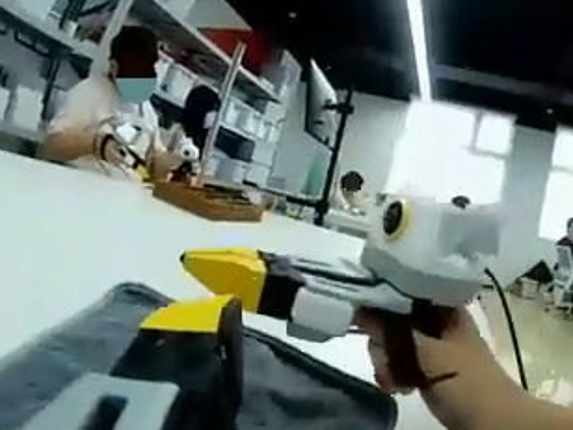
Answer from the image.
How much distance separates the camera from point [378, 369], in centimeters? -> 23.4 cm
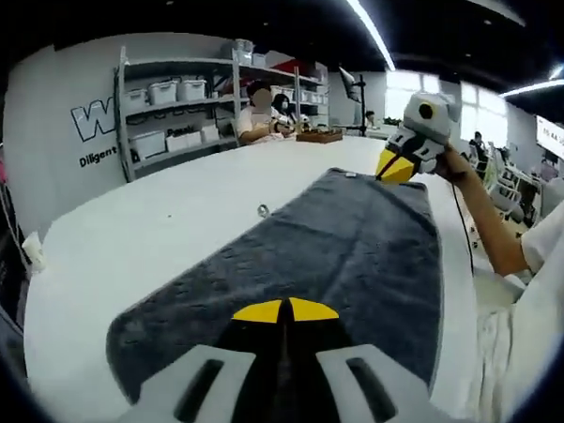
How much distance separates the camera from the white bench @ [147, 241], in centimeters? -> 31.4 cm
